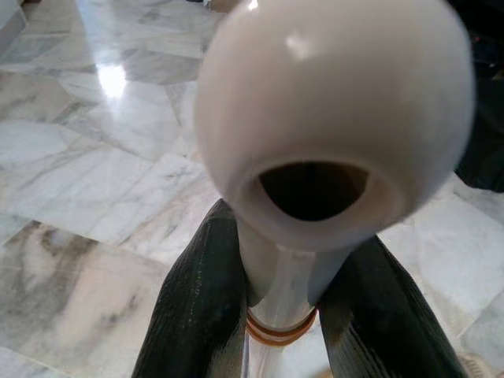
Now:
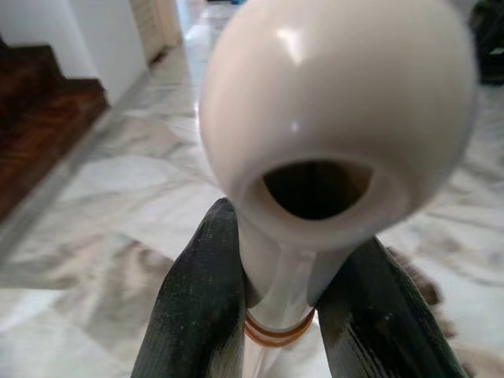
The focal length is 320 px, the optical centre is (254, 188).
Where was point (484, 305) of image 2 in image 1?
[388, 242]
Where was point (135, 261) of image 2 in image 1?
[37, 244]
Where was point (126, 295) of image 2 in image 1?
[29, 285]
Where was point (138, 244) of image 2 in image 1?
[38, 225]
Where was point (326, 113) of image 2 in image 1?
moved
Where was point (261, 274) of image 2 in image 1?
on the gripper
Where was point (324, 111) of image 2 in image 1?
moved
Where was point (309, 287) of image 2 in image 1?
on the gripper
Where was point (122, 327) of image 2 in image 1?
[29, 321]
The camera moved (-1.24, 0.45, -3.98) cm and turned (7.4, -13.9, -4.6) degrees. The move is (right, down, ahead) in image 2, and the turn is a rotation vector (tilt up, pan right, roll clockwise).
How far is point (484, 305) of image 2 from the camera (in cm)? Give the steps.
Same point in image 1: (388, 242)
Lens distortion: small
Corrected for the turn = (388, 242) rotated by (-7.4, 13.9, 4.6) degrees = (491, 314)
Disparity in y = 314 - 305 = 9 px, too small to triangulate
Estimated depth: about 83.3 cm
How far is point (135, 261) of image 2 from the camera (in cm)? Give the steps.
Same point in image 1: (37, 244)
Lens distortion: small
Corrected for the turn = (37, 244) rotated by (-7.4, 13.9, 4.6) degrees = (127, 265)
Disparity in x = 127 - 135 = -8 px, too small to triangulate
Estimated depth: about 100.0 cm
